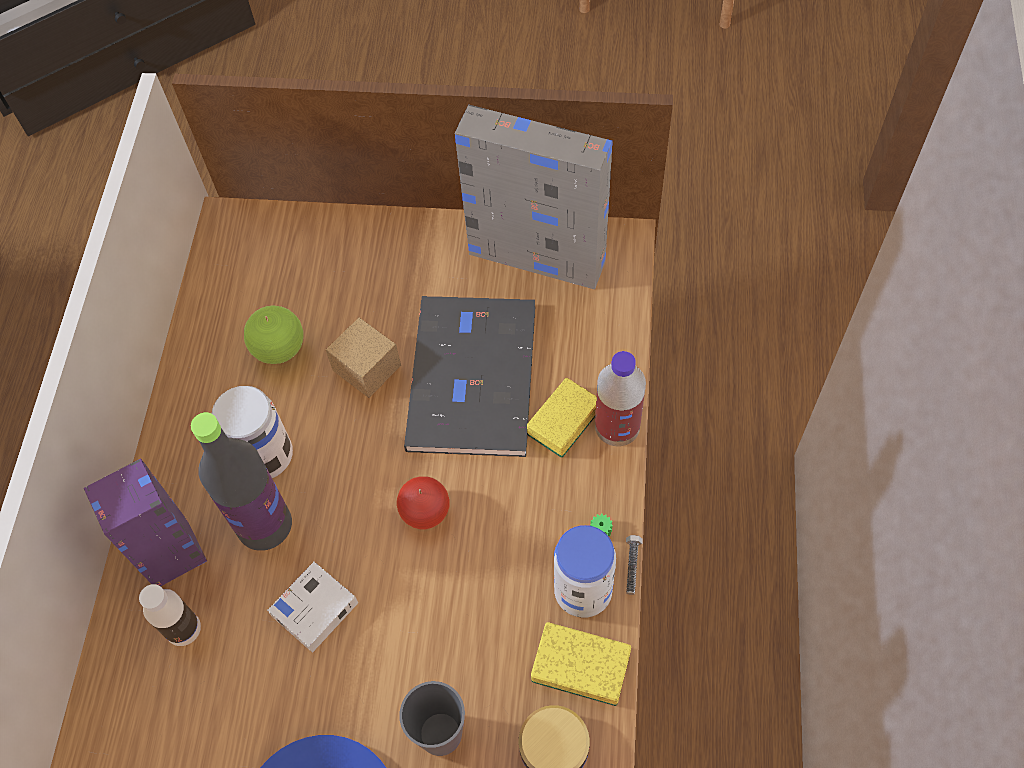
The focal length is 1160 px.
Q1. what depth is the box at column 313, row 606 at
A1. 1.48 m

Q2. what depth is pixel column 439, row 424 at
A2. 1.61 m

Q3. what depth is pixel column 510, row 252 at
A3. 1.72 m

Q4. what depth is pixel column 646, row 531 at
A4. 2.42 m

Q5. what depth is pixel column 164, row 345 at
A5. 1.71 m

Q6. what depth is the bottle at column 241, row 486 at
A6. 1.39 m

